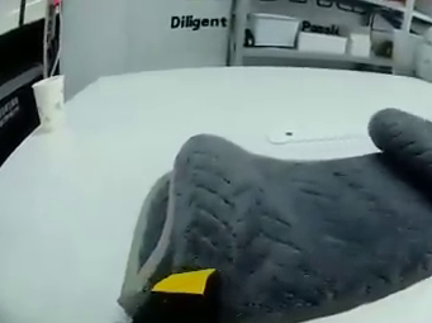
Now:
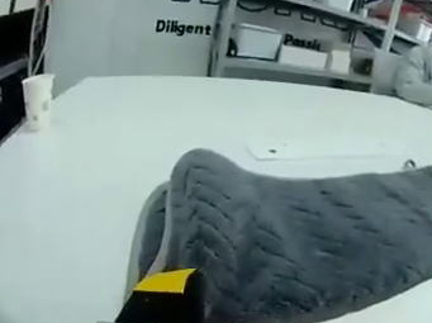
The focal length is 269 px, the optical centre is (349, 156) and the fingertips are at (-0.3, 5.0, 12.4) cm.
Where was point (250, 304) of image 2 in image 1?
[250, 298]
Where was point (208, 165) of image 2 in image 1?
[209, 149]
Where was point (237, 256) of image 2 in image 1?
[237, 245]
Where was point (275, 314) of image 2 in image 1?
[277, 308]
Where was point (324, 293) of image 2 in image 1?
[333, 283]
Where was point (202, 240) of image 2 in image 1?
[199, 228]
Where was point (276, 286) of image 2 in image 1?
[279, 278]
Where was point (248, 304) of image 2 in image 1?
[249, 298]
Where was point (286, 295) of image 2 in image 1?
[290, 287]
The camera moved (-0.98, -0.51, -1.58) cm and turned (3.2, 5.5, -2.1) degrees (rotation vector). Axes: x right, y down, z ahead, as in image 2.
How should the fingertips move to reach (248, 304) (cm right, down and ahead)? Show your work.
Match in image 1: (249, 298)
Lens distortion: large, but it has little effect on this depth
Corrected for the turn = (249, 298) rotated by (-3.2, -5.5, 2.1) degrees = (209, 320)
Disparity in x = 209 - 248 = -39 px
Pixels from centre = 209 - 349 = -140 px
Depth = (focal length * move right - pixels from centre * move ahead) / disparity = (269 * (-0.98) - (-140) * (-1.58)) / (-39) = (-263.62 - 221.2) / (-39) = -484.82 / (-39) = 12.4 cm
Right of the camera: about -5.6 cm
Down from the camera: about 8.1 cm
Offset = (right, down, depth) - fingertips = (-5.6, 8.1, 12.4) - (-0.3, 5.0, 12.4) = (-5.3, 3.1, 0.0) cm
Is that point where the fingertips would close? no
